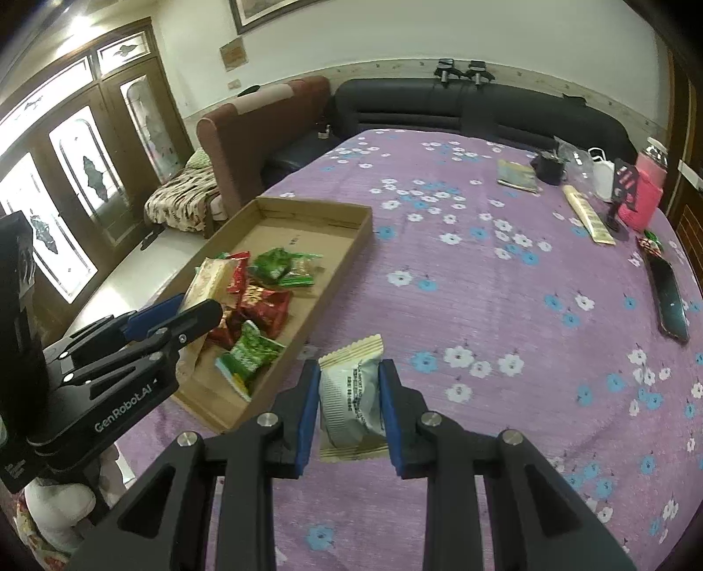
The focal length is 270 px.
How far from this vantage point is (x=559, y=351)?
19.9cm

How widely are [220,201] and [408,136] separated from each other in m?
1.247

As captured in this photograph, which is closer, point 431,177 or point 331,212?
point 331,212

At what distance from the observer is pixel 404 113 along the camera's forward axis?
1229 millimetres

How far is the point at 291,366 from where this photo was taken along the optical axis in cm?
23.6

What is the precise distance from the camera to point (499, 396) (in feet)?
0.621

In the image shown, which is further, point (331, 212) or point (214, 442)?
point (331, 212)

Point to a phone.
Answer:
[670, 298]

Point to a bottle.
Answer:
[643,193]

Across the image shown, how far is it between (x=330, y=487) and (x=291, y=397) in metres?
0.130

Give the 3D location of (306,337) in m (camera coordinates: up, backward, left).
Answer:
(-0.037, -0.248, 0.041)

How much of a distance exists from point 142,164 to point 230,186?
2015 mm

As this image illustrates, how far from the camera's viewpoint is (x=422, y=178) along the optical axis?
1.430 ft

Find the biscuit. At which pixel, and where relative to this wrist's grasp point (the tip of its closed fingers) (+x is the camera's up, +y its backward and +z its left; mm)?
[349,395], offset (-3, 24, 1)

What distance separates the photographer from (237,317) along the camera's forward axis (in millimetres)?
250

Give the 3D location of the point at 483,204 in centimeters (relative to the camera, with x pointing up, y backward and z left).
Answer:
(14.2, -35.9, -20.4)

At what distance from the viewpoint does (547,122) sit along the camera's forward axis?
855 millimetres

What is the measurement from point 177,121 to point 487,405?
11.910 feet

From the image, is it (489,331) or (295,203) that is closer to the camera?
(489,331)

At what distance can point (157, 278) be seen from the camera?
174.9cm
